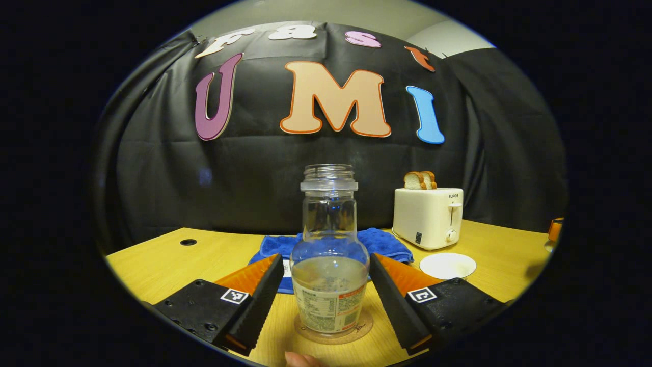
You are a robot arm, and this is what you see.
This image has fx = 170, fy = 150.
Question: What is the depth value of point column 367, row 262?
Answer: 4.3 inches

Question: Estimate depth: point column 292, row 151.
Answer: 17.3 inches

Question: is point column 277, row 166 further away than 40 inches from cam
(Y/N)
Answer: N

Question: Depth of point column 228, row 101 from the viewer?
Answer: 12.6 inches

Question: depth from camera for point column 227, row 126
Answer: 15.7 inches

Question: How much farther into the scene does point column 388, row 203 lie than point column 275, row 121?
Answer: 3.1 inches

